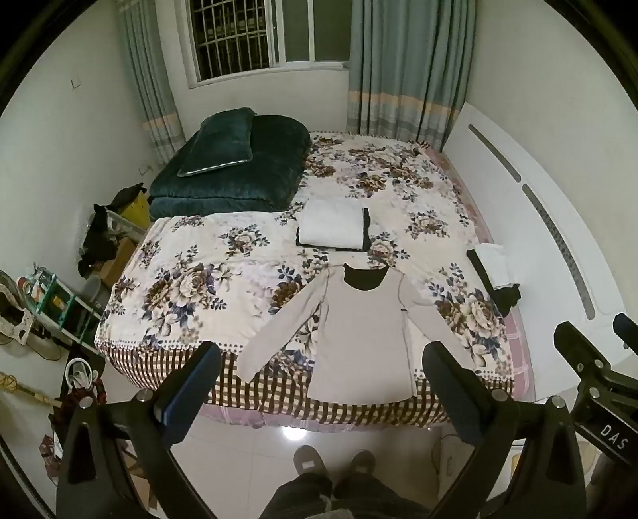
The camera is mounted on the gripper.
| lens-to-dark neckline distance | 0.90 m. |
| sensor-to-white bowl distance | Not visible. |
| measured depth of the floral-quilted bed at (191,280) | 0.88 m. |
